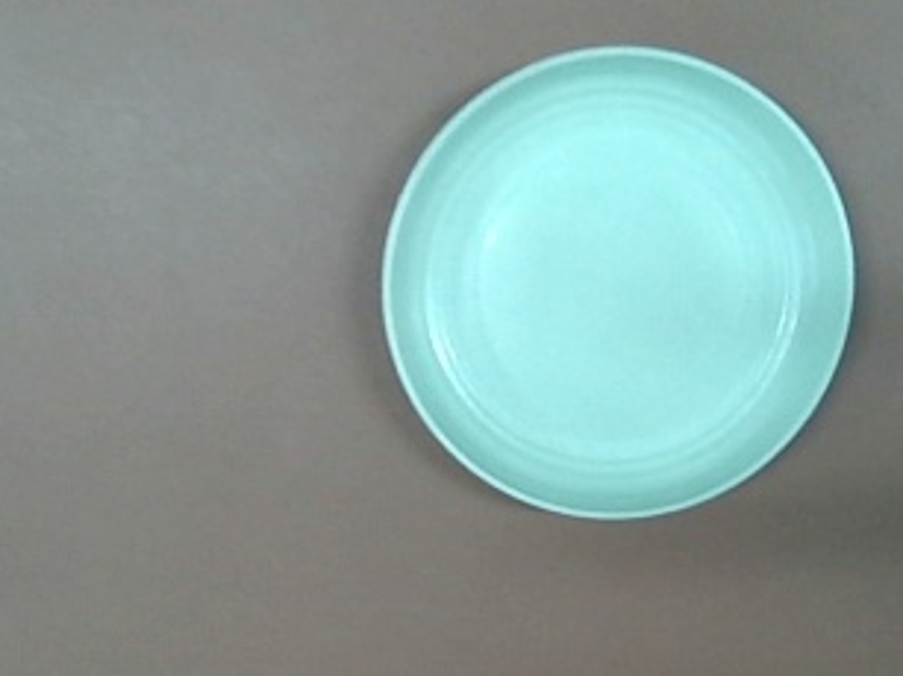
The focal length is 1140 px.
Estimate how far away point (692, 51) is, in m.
0.49
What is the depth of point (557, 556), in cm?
53.7
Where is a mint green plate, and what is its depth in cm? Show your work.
Pixel: (622, 260)
Edge pixels: (383, 282), (851, 282)
Size in pixels = 851 - 383 = 468 px
Physical size ≈ 19.9 cm
Distance from the camera = focal length × physical size / size in pixels = 1140 × 19.9 / 468 = 48.5 cm
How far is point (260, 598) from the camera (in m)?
0.54
